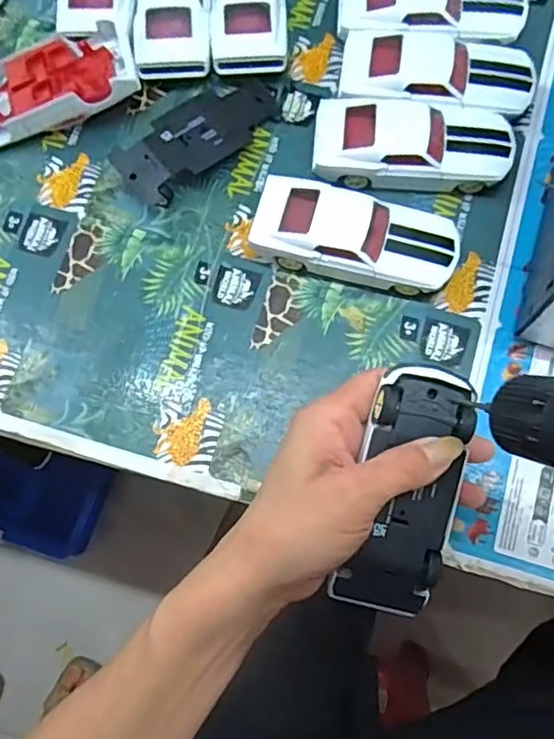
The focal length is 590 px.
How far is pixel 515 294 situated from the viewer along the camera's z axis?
0.385 m

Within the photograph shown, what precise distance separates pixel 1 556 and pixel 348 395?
0.986m

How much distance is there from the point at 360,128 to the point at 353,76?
0.046 m

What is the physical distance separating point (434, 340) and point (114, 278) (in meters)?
0.216

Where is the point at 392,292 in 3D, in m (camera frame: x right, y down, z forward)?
(0.076, -0.050, 0.387)

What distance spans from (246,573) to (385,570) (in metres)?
0.073

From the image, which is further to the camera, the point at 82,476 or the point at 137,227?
the point at 82,476

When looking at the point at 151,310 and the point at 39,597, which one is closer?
the point at 151,310

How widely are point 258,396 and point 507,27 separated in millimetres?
313

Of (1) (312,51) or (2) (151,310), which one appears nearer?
(2) (151,310)

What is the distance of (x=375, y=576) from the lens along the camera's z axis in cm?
30.1

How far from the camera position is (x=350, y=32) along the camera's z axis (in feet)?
1.358

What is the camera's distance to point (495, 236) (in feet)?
1.302

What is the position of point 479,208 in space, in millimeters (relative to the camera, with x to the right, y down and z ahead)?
(137, -109, 403)

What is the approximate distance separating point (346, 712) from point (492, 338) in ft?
1.102

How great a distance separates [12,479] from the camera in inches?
43.02

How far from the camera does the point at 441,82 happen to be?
0.393 m

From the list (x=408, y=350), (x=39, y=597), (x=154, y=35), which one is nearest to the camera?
(x=408, y=350)

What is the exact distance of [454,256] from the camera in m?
0.371

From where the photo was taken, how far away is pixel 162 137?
1.320 ft

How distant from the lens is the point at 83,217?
41.6 centimetres

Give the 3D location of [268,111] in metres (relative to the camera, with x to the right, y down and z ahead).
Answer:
(-0.006, -0.183, 0.427)

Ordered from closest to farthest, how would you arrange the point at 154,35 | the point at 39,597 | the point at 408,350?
the point at 408,350 < the point at 154,35 < the point at 39,597
